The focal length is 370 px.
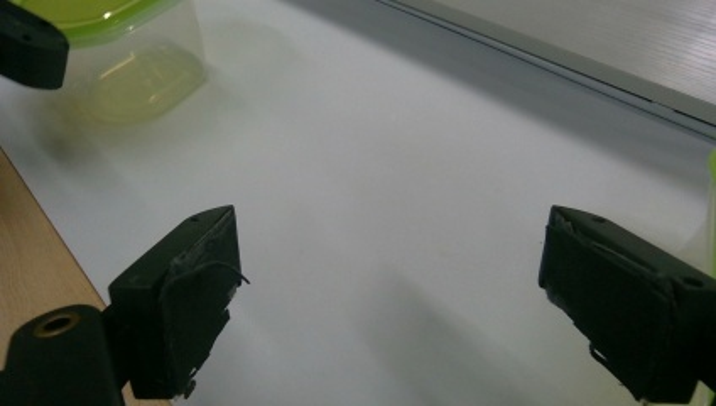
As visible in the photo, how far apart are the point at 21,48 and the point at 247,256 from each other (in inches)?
4.52

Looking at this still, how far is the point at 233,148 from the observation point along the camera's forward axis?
0.649 feet

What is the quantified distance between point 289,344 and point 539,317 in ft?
0.314

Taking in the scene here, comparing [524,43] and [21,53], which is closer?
[21,53]

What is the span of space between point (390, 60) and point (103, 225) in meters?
0.184

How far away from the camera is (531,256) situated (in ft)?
0.503

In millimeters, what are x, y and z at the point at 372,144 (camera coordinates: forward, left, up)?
(193, -8, 30)

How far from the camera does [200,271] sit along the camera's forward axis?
0.246 ft

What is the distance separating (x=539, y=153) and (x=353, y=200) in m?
0.097

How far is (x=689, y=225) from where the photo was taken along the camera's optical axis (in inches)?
6.18

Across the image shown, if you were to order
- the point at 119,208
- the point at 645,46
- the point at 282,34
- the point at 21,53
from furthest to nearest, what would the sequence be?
1. the point at 282,34
2. the point at 645,46
3. the point at 119,208
4. the point at 21,53

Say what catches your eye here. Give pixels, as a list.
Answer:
- clear plastic container [134, 65]

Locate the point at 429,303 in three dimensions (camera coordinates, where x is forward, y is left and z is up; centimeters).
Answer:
(14.5, -2.9, -4.0)

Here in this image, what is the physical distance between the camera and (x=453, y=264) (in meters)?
0.153

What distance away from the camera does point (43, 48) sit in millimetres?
139

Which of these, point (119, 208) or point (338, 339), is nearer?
point (338, 339)

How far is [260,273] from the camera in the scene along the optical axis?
0.513 feet

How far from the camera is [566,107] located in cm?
20.1
